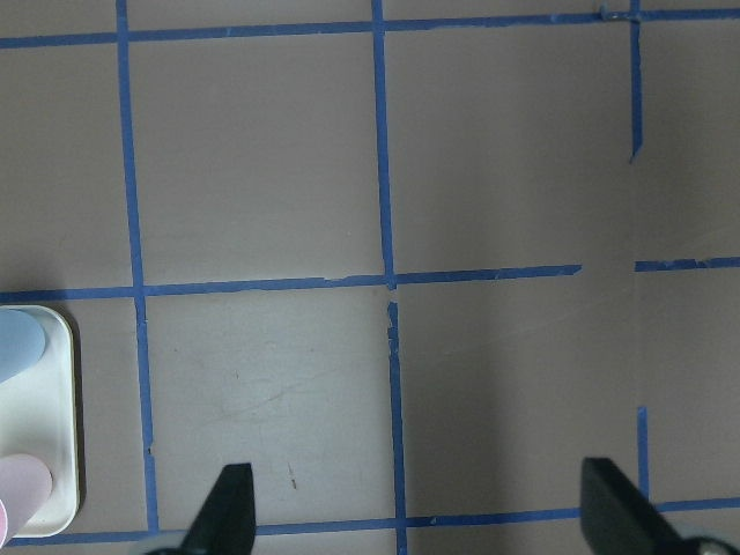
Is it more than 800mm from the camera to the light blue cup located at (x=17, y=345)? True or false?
false

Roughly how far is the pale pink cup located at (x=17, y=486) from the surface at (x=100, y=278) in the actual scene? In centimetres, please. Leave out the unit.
19.2

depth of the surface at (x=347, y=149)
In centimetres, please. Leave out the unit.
51.0

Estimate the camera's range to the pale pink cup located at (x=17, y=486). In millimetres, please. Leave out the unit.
460

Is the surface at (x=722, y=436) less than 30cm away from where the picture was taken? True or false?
false

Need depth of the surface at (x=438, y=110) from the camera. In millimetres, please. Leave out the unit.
510

